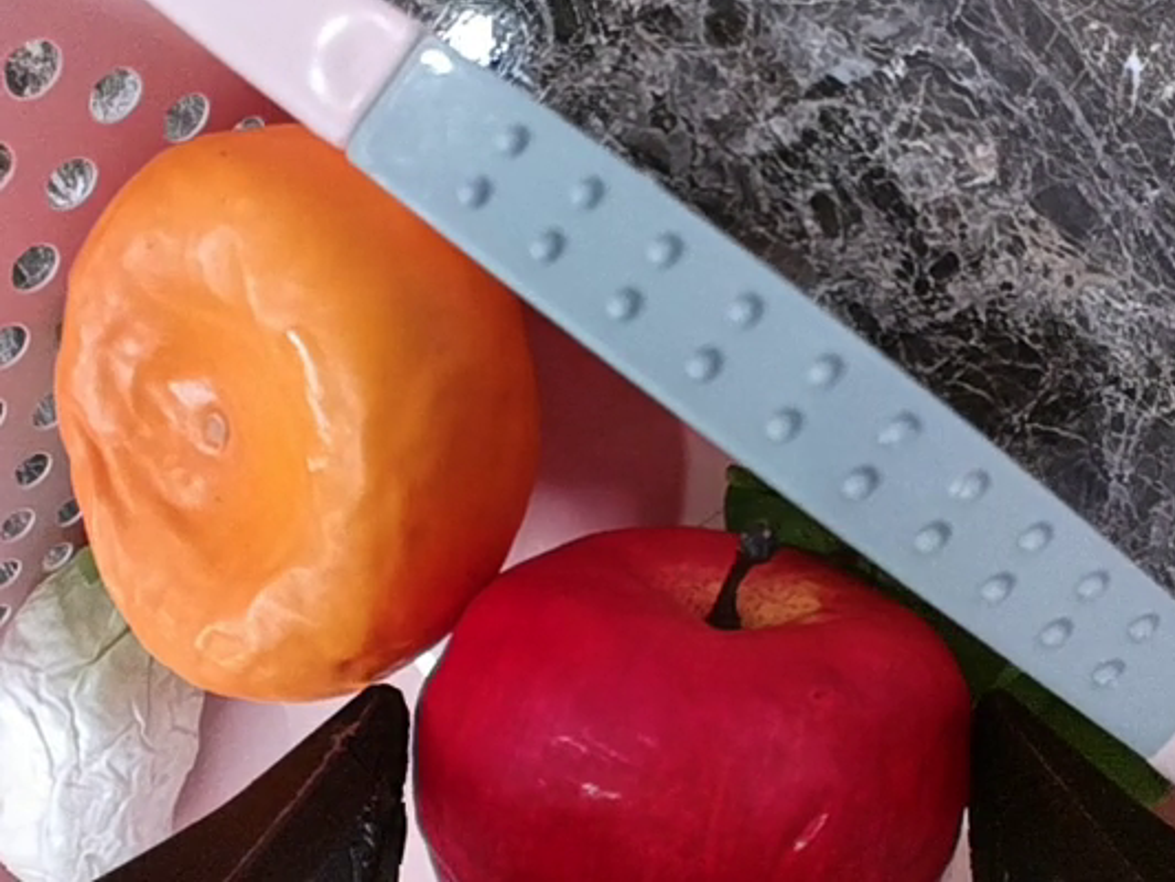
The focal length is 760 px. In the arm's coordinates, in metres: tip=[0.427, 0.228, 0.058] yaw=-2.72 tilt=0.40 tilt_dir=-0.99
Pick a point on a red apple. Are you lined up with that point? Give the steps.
Red apple: at (686, 706)
Where the gripper would land: (687, 737)
Offset right in the image ≈ 0.001 m
Offset up in the image ≈ 0.018 m
Image right, in the arm's axes = (cos(yaw), sin(yaw)) = (cos(-2.72), sin(-2.72)) = (-0.912, -0.409)
Image up, in the arm's axes = (-sin(yaw), cos(yaw)) = (0.409, -0.912)
Move = offset right × image right + offset up × image up = 0.001 × (-0.912, -0.409) + 0.018 × (0.409, -0.912) = (0.006, -0.017) m
New position = tip + move = (0.427, 0.228) + (0.006, -0.017) = (0.433, 0.211) m
Length of the move = √(0.006² + (-0.017)²) = 0.018 m
Lined up (within 0.02 m)? 0.018 < 0.02, so yes
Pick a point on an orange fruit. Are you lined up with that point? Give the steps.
Orange fruit: at (287, 409)
Where the gripper would land: (687, 737)
Offset right in the image ≈ -0.044 m
Offset up in the image ≈ 0.047 m
Image right, in the arm's axes = (cos(yaw), sin(yaw)) = (cos(-2.72), sin(-2.72)) = (-0.912, -0.409)
Image up, in the arm's axes = (-sin(yaw), cos(yaw)) = (0.409, -0.912)
Move = offset right × image right + offset up × image up = -0.044 × (-0.912, -0.409) + 0.047 × (0.409, -0.912) = (0.059, -0.025) m
New position = tip + move = (0.427, 0.228) + (0.059, -0.025) = (0.486, 0.203) m
Length of the move = √(0.059² + (-0.025)²) = 0.064 m
Lined up (within 0.02 m)? 0.064 ≥ 0.02, so no
